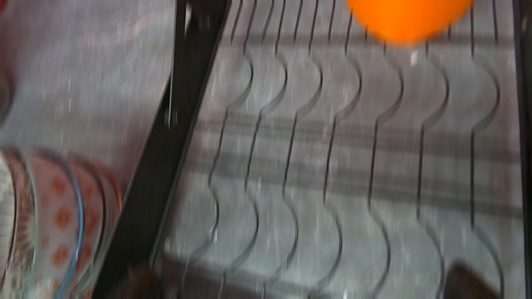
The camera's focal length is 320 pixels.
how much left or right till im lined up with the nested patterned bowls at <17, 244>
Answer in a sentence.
The side-to-side move that centers the gripper on the nested patterned bowls at <17, 244> is 16.5 centimeters left.
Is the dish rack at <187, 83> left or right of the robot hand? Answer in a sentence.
In the photo, the dish rack at <187, 83> is found to the left of the gripper.
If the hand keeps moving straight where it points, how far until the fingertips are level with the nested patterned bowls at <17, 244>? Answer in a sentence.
Measured along the approach axis, the fingertips are short of the nested patterned bowls at <17, 244> by 7.4 centimeters.
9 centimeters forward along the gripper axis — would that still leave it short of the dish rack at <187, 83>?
yep
